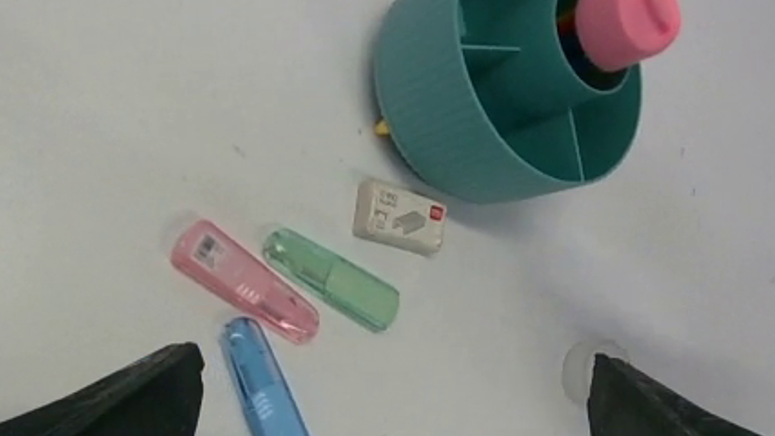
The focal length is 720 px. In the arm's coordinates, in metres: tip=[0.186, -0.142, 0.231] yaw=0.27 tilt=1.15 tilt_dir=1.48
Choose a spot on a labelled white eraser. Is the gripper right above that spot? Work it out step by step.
Labelled white eraser: pixel (402, 218)
Where the gripper would land: (104, 377)
Error right in the picture ≈ 0.151 m
Error up in the picture ≈ 0.093 m
Picture right, in the arm's axes = (cos(yaw), sin(yaw)) = (cos(0.27), sin(0.27)) = (0.964, 0.267)
Picture up, in the arm's axes = (-sin(yaw), cos(yaw)) = (-0.267, 0.964)
Move = error right × picture right + error up × picture up = 0.151 × (0.964, 0.267) + 0.093 × (-0.267, 0.964) = (0.121, 0.130) m
New position = tip + move = (0.186, -0.142) + (0.121, 0.130) = (0.307, -0.012) m
Length of the move = √(0.121² + 0.130²) = 0.178 m
Lined up (within 0.02 m)? 0.178 ≥ 0.02, so no
